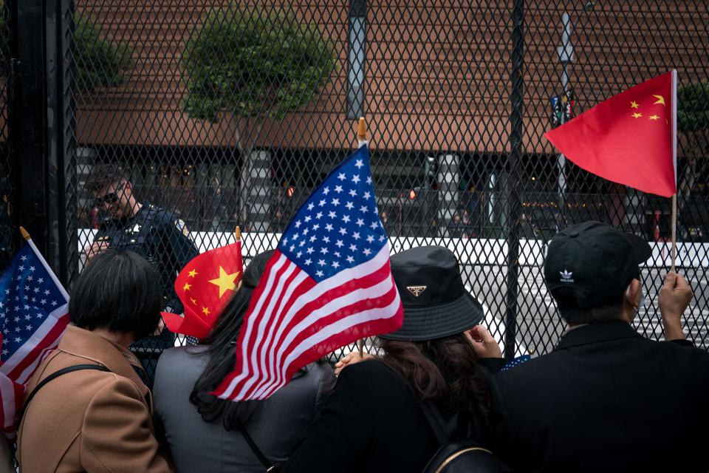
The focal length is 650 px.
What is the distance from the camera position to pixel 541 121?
3.05 meters

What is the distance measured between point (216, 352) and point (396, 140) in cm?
162

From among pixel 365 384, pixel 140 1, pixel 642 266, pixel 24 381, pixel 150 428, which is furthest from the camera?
pixel 140 1

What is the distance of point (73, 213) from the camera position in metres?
3.31

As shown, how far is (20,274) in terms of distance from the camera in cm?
264

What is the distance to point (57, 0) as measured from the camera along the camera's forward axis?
3178 millimetres

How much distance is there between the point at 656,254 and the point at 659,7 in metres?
1.17

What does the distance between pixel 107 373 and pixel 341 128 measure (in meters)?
1.67

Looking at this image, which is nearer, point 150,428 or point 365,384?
point 365,384

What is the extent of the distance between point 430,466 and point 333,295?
550 mm

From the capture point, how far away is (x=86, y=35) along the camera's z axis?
3.35m

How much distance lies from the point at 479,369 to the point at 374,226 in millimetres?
513

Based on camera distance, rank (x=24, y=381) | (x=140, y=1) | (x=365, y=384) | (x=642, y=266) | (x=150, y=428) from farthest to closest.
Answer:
(x=140, y=1), (x=642, y=266), (x=24, y=381), (x=150, y=428), (x=365, y=384)

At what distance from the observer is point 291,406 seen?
6.45 ft

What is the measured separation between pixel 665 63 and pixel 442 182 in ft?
3.90

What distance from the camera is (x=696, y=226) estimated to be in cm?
309

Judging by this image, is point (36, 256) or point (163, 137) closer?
point (36, 256)

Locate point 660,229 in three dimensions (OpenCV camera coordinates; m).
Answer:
(1.47, -0.03, 3.11)

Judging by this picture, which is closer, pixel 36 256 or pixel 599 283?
pixel 599 283

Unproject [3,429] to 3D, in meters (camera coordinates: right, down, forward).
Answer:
(-1.25, 0.69, 2.31)

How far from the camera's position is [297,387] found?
1.99 m

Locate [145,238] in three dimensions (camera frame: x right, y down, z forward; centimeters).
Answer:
(-111, 1, 343)

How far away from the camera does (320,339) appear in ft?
6.26
